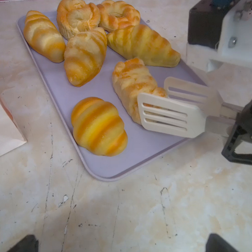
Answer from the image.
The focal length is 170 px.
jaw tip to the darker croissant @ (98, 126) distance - 14cm.
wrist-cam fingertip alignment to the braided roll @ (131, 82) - Right by 2cm, up by 5cm.
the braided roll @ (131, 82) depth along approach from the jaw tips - 21cm.
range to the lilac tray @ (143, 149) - 26cm.
